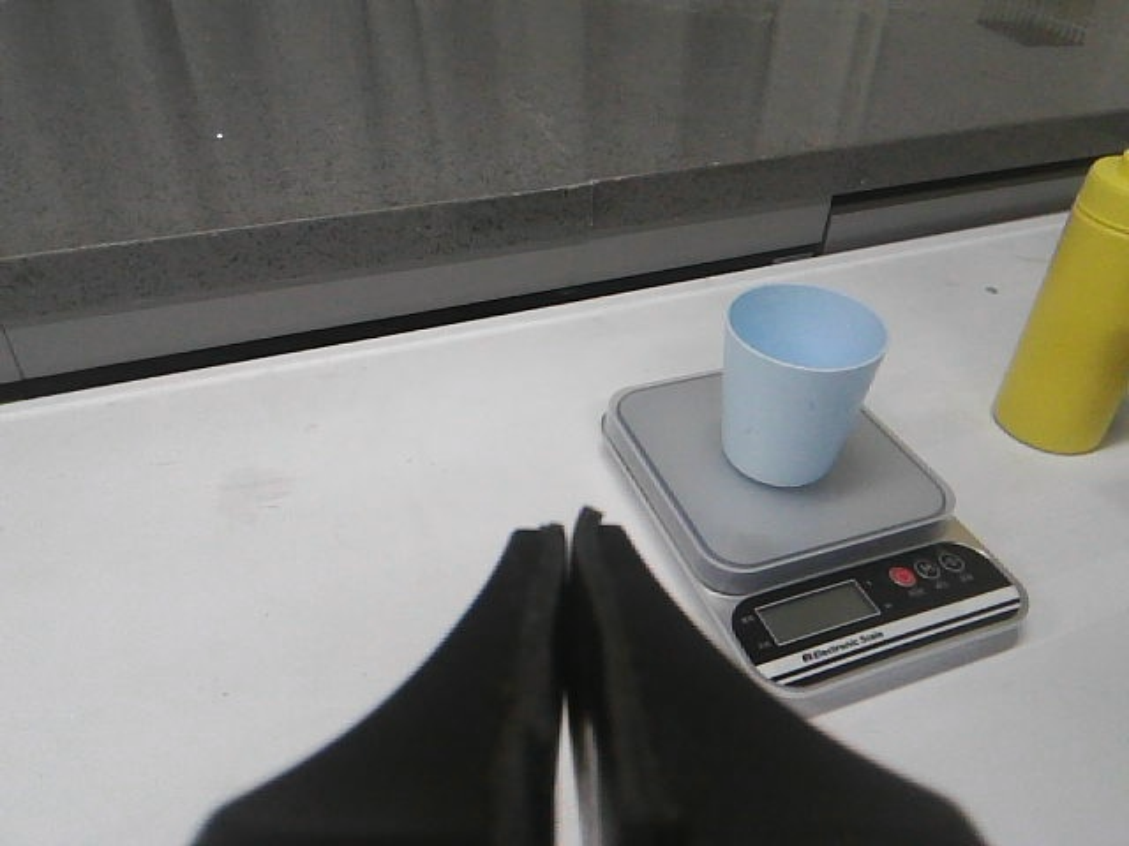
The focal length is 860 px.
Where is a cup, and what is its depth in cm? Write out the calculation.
Position in the image: (805, 344)
Edge pixels: (792, 485), (810, 287)
Size in pixels = √((810 - 792)² + (485 - 287)²) = 199 px
Physical size ≈ 10.0 cm
Distance from the camera = focal length · physical size / size in pixels = 860 · 10.0 / 199 = 43.2 cm
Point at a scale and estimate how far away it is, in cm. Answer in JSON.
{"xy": [844, 586], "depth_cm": 41.0}
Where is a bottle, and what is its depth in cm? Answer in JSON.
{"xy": [1064, 386], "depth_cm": 49.6}
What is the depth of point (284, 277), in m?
0.55
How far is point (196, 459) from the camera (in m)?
0.50
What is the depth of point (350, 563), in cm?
43.8
